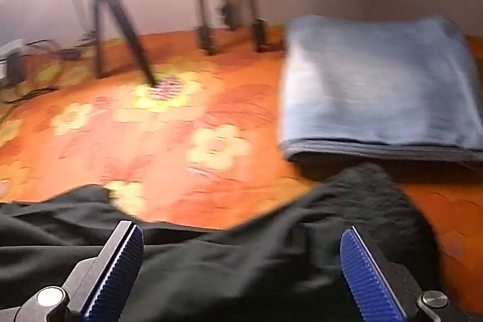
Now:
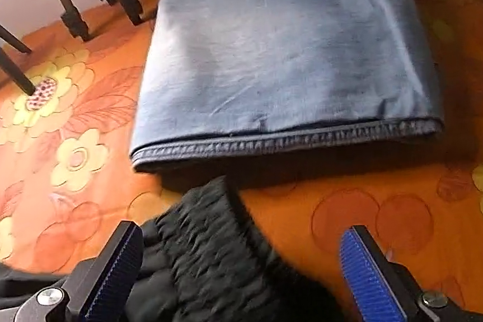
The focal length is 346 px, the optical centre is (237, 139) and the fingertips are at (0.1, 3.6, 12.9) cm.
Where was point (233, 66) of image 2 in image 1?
[357, 99]
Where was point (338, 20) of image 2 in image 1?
[430, 80]
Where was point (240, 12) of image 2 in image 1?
[359, 60]
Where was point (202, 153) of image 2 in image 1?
[345, 151]
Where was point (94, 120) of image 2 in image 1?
[230, 118]
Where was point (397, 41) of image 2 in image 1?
[468, 101]
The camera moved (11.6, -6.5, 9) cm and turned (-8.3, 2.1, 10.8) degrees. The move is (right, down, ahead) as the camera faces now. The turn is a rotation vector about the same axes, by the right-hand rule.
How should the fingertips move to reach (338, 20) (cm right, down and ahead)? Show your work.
Same point in image 1: (430, 80)
Lens distortion: too large to triangulate
Depth ≈ 27.9 cm
Right of the camera ≈ 8.7 cm
Down from the camera ≈ -10.4 cm
Offset = (right, down, depth) − fingertips = (8.7, -10.4, 27.9) − (0.1, 3.6, 12.9) = (8.6, -14.0, 15.0) cm
Would closing now pinch that exact spot? no
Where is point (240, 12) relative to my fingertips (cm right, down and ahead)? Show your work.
Same point in image 1: (359, 60)
Lens distortion: too large to triangulate
Depth ≈ 32.6 cm
Right of the camera ≈ 0.2 cm
Down from the camera ≈ -12.6 cm
Offset = (right, down, depth) − fingertips = (0.2, -12.6, 32.6) − (0.1, 3.6, 12.9) = (0.1, -16.2, 19.7) cm
Would closing now pinch that exact spot? no
